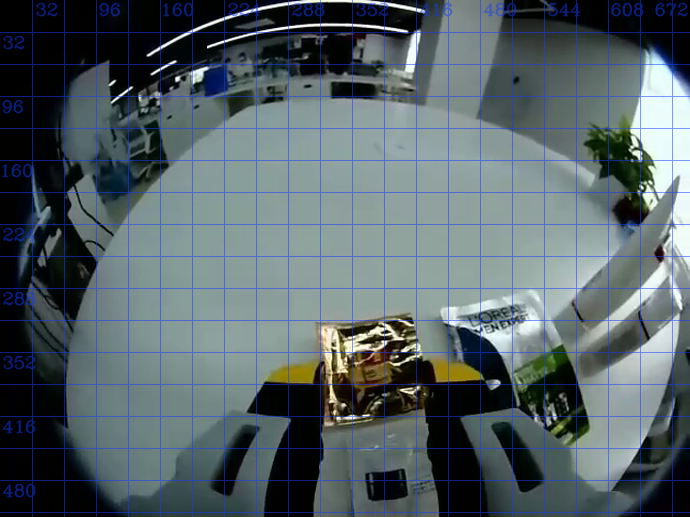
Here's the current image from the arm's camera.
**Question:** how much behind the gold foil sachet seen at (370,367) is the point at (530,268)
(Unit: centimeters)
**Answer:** Along the optical axis, the point at (530,268) is offset behind the gold foil sachet seen at (370,367) by 9.0 cm.

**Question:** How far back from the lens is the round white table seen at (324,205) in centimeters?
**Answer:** Along the camera's viewing axis, the round white table seen at (324,205) is 23.6 cm out.

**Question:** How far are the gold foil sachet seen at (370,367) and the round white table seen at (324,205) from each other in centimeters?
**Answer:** From the gold foil sachet seen at (370,367) to the round white table seen at (324,205) it is 17.6 cm.

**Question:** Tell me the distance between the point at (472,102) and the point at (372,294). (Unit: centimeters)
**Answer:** The direct distance between the point at (472,102) and the point at (372,294) works out to 284.4 cm.

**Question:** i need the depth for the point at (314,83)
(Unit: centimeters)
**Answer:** The range from the camera to the point at (314,83) is 150.2 cm.

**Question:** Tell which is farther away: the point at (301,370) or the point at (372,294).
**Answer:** Of the point at (301,370) and the point at (372,294), the more distant from the viewpoint is the point at (372,294).

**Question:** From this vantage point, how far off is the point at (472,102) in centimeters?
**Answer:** The range from the camera to the point at (472,102) is 192.6 cm.

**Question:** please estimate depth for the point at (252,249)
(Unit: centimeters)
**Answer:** In camera coordinates, the point at (252,249) has a depth of 18.8 cm.

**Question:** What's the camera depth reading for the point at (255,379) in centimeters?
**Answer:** The scene depth at the point at (255,379) is 12.0 cm.

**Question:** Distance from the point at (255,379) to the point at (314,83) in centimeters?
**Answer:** The real-world distance between the point at (314,83) and the point at (255,379) is approximately 221.6 cm.

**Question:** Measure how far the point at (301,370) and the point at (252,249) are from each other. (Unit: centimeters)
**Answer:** The point at (301,370) and the point at (252,249) are 13.8 cm apart.

